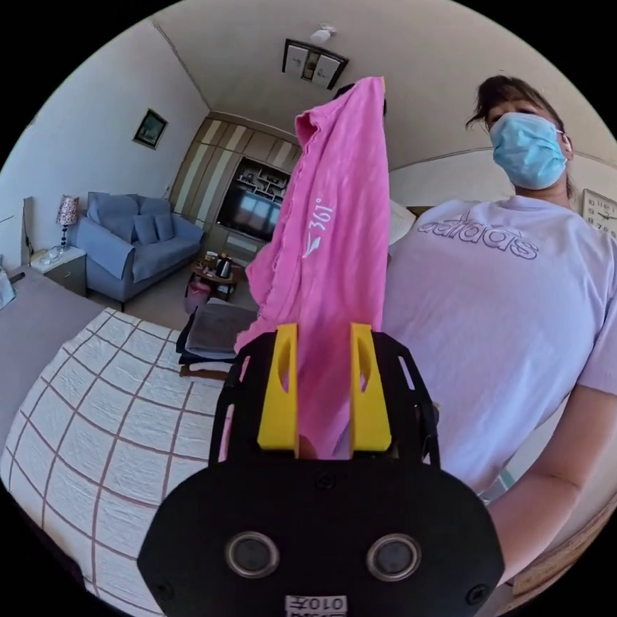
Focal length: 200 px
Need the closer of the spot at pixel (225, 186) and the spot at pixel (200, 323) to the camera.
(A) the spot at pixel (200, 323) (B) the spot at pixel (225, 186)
(A) the spot at pixel (200, 323)

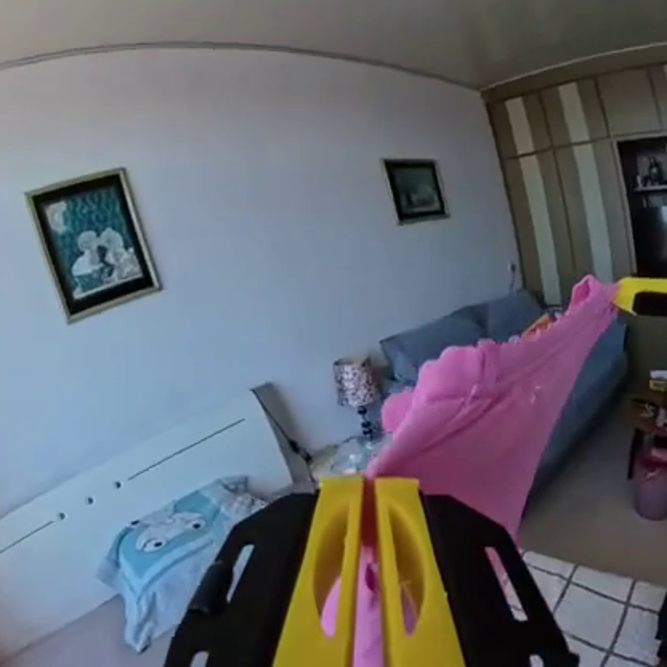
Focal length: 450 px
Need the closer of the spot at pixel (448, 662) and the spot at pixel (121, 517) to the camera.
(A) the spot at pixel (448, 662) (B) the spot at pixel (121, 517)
(A) the spot at pixel (448, 662)

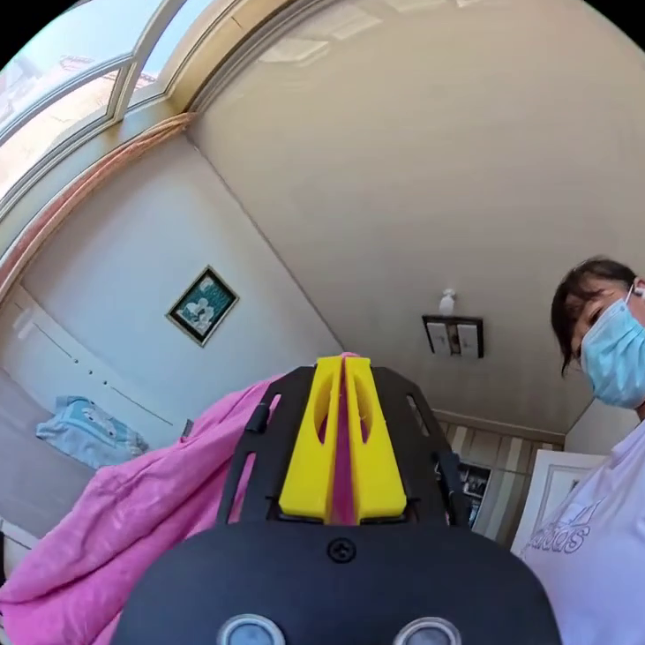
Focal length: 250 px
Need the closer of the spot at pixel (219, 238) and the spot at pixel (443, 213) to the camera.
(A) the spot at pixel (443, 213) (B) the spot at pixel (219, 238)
(A) the spot at pixel (443, 213)

